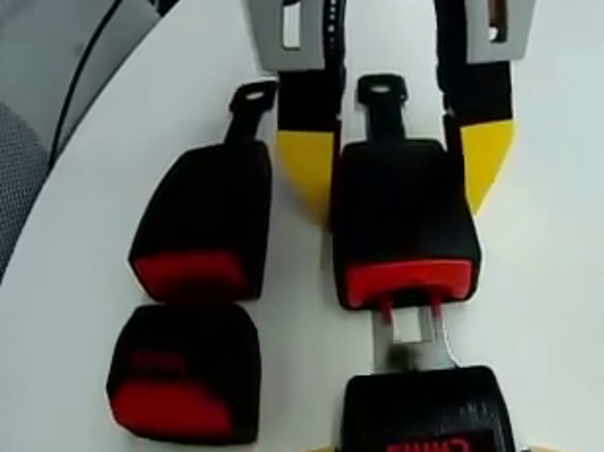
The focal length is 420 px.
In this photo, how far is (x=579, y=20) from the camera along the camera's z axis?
0.988 ft

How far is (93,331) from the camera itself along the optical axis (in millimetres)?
176

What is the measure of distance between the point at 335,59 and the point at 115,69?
311 millimetres

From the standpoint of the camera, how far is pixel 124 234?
21.0cm

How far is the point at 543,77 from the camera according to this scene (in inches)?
9.78

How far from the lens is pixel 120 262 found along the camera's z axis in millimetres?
199

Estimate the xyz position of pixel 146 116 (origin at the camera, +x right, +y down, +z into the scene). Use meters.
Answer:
(-0.116, -0.080, 0.284)

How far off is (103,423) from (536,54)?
357 millimetres

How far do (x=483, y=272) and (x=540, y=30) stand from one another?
10.33 inches

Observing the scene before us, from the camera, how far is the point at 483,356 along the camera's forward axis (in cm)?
13.8

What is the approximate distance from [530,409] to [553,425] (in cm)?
1.1

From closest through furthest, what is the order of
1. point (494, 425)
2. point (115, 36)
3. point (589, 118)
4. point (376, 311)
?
point (494, 425), point (376, 311), point (589, 118), point (115, 36)

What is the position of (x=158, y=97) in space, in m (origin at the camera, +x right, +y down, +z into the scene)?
(-0.115, -0.099, 0.301)

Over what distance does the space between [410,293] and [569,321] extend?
69 mm

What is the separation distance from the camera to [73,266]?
20.4 centimetres

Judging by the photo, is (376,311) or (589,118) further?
(589,118)

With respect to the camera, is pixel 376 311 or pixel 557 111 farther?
pixel 557 111

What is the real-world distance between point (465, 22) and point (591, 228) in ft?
0.39

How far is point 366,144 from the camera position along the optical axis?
0.18m

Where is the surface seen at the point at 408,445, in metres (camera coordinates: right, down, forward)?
(0.027, 0.060, 0.101)

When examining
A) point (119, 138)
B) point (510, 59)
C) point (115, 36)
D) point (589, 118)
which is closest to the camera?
point (510, 59)

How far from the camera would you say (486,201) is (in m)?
0.18

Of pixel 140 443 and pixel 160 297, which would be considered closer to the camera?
pixel 140 443
